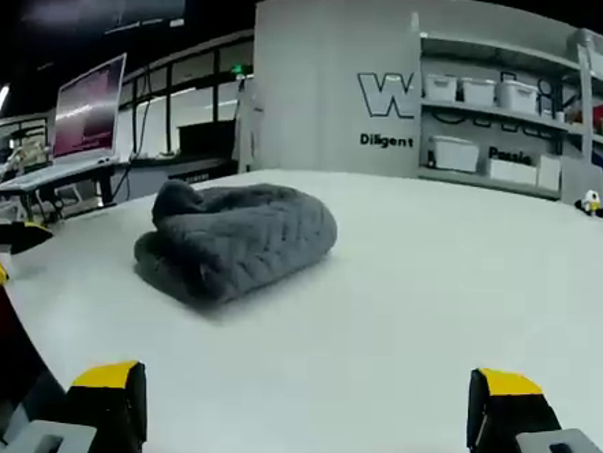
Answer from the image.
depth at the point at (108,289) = 26 cm
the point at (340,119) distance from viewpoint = 275 cm
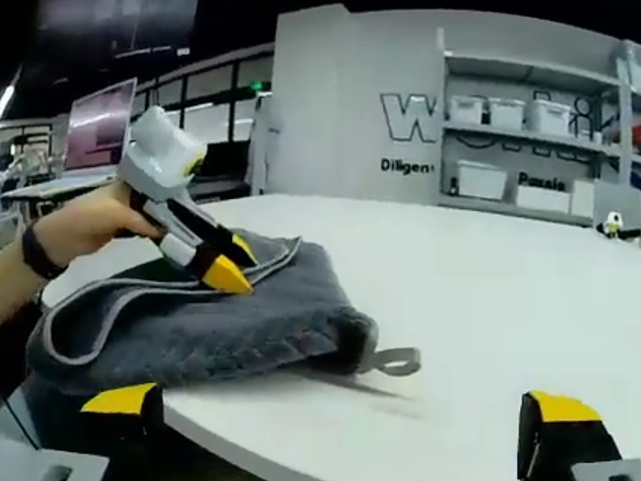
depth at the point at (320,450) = 14 cm
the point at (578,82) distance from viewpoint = 171 cm
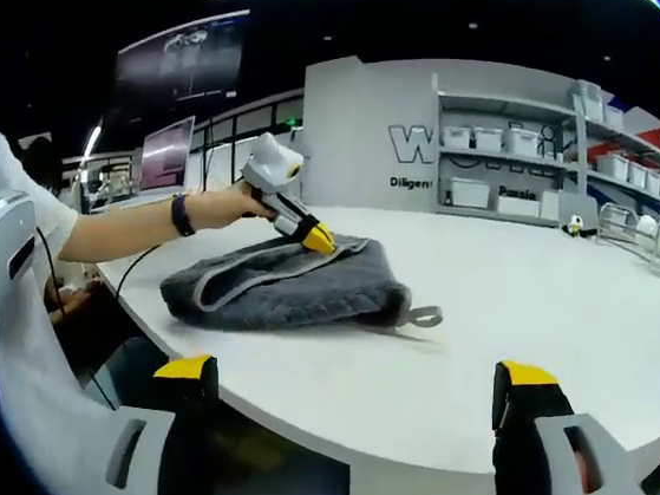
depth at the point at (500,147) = 182 cm
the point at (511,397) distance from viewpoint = 6 cm
